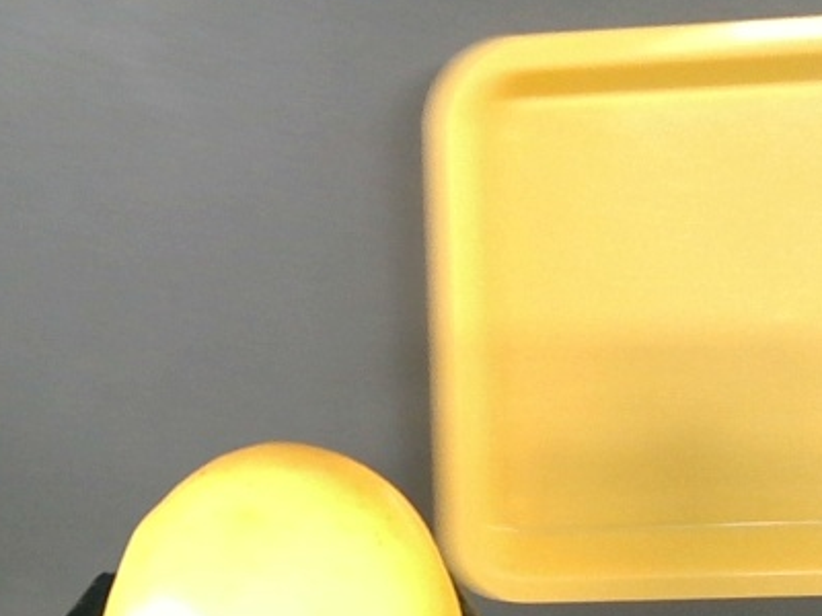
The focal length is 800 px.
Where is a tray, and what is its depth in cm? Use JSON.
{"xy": [703, 231], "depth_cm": 37.1}
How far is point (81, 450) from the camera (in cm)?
41.8
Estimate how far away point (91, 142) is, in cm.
38.5
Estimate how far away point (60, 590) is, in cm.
43.6
